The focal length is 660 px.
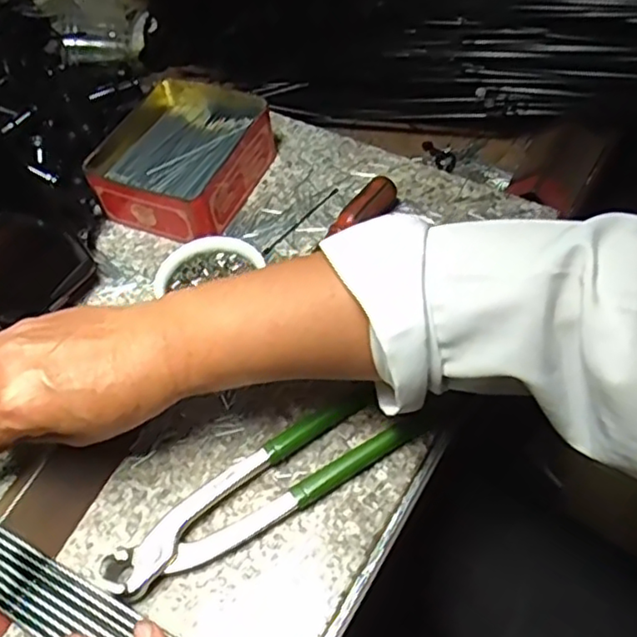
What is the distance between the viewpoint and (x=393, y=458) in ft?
1.230

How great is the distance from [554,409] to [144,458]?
0.752ft

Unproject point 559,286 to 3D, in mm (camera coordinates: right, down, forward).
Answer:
(106, -14, 288)

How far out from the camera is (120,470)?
0.381 m

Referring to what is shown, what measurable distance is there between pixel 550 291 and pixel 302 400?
0.562 ft

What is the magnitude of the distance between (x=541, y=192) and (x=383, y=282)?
9.81 inches

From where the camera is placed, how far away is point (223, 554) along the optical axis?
1.141 ft

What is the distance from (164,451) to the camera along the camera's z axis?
1.268 ft

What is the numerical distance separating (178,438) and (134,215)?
18.5 centimetres

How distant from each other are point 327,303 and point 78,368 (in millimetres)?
122

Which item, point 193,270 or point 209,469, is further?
point 193,270

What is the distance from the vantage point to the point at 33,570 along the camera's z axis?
1.073 feet

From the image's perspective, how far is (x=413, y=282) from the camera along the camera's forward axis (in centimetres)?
29.6

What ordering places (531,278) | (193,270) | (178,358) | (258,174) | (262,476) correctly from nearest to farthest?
(531,278), (178,358), (262,476), (193,270), (258,174)

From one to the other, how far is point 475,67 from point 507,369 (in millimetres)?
346

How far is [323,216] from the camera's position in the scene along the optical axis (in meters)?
0.495

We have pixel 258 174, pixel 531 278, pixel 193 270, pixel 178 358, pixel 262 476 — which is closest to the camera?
pixel 531 278

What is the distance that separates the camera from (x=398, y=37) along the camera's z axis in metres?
0.563

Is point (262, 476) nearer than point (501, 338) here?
No

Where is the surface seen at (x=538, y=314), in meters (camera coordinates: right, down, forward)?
(0.096, -0.002, 0.285)

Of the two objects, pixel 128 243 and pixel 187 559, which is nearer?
pixel 187 559

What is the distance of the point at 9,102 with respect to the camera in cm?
51.2

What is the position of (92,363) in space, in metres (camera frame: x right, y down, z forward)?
(-0.109, 0.021, 0.316)
